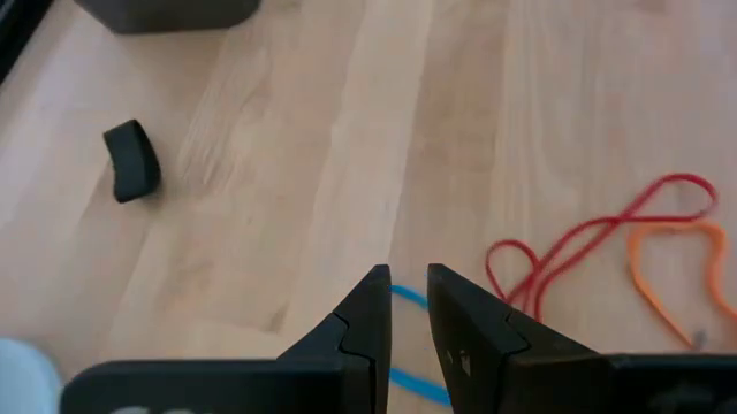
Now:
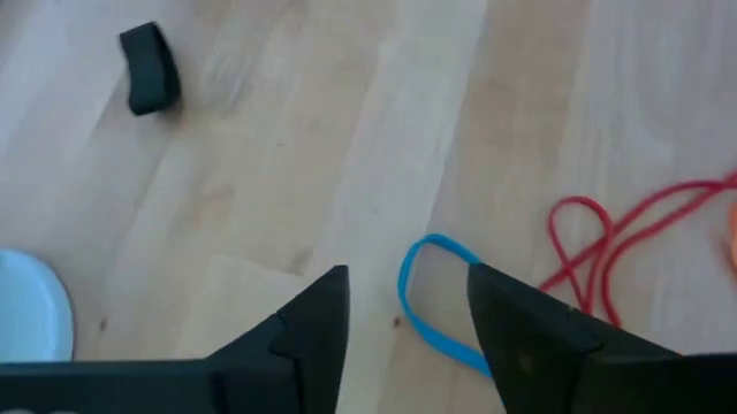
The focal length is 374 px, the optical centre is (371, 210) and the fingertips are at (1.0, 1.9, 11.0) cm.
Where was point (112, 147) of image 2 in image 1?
[98, 234]
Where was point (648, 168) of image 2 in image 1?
[562, 210]
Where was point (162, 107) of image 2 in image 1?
[144, 194]
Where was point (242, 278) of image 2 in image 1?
[225, 341]
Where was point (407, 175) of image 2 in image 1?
[364, 235]
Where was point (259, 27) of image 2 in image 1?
[227, 116]
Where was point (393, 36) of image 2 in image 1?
[343, 117]
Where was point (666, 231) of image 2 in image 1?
[581, 262]
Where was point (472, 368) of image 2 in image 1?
[434, 401]
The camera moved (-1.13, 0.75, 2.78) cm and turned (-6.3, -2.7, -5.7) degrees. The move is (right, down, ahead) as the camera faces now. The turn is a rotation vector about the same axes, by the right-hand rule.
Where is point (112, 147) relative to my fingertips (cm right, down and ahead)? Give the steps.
In image 1: (98, 234)
Lens distortion: small
Corrected for the turn = (98, 234) rotated by (6.3, 2.7, 5.7) degrees = (124, 167)
Shift in y = 167 - 147 = 20 px
Pixels from centre = 167 - 210 = -43 px
Depth = (focal length * move down - pixels from centre * move ahead) / shift = (374 * 0.75 - (-43) * 2.78) / 20 = (280.5 - (-119.54)) / 20 = 400.04 / 20 = 20.0 cm
Right of the camera ≈ -14.0 cm
Down from the camera ≈ -3.4 cm
Offset = (right, down, depth) - fingertips = (-14.0, -3.4, 20.0) - (1.0, 1.9, 11.0) = (-15.0, -5.3, 9.0) cm
Between the fingers? no
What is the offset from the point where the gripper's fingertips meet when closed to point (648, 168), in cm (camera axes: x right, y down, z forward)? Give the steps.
In image 1: (562, 210)
Lens distortion: small
Corrected for the turn = (562, 210) rotated by (6.3, 2.7, 5.7) degrees = (587, 189)
Shift in x = 587 - 648 = -61 px
Pixels from centre = 587 - 371 = 216 px
Depth = (focal length * move right - pixels from centre * move ahead) / shift = (374 * (-1.13) - 216 * 2.78) / (-61) = (-422.62 - 600.48) / (-61) = -1023.1 / (-61) = 16.8 cm
Right of the camera ≈ 12.7 cm
Down from the camera ≈ -1.9 cm
Offset = (right, down, depth) - fingertips = (12.7, -1.9, 16.8) - (1.0, 1.9, 11.0) = (11.7, -3.8, 5.8) cm
Between the fingers? no
